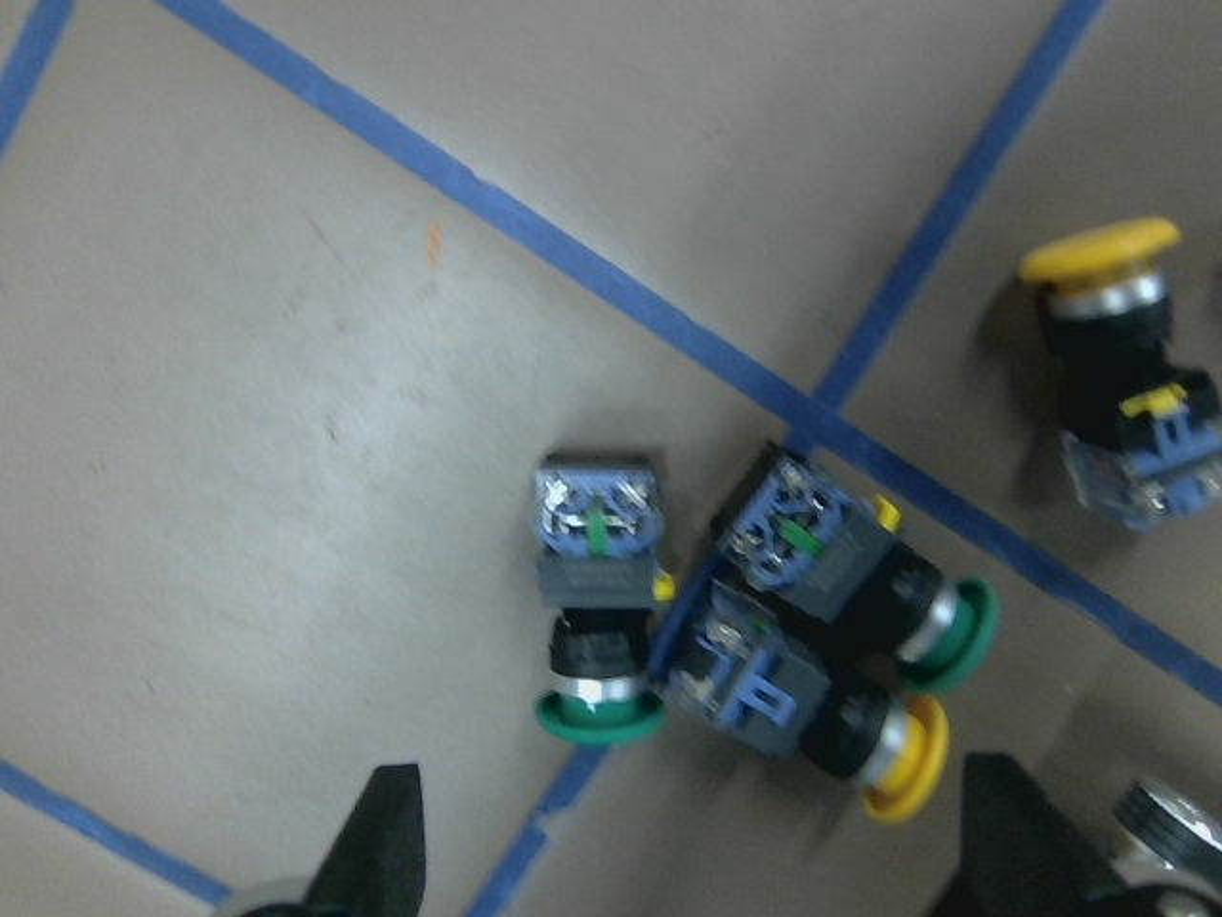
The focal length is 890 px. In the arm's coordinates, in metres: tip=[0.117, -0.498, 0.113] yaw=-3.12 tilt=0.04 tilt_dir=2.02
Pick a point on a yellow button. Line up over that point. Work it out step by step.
Yellow button: at (1100, 256)
Going straight down, the gripper lands at: (656, 616)
Gap right in the image ~ 0.116 m
Gap up in the image ~ 0.096 m
Image right, in the arm's axes = (cos(yaw), sin(yaw)) = (cos(-3.12), sin(-3.12)) = (-1.000, -0.022)
Image up, in the arm's axes = (-sin(yaw), cos(yaw)) = (0.022, -1.000)
Move = gap right * image right + gap up * image up = 0.116 * (-1.000, -0.022) + 0.096 * (0.022, -1.000) = (-0.114, -0.099) m
Goal = tip + move = (0.117, -0.498) + (-0.114, -0.099) = (0.003, -0.597) m
Length of the move = sqrt((-0.114)**2 + (-0.099)**2) = 0.151 m
Lined up before the move (within 0.02 m)? 0.151 >= 0.02, so no
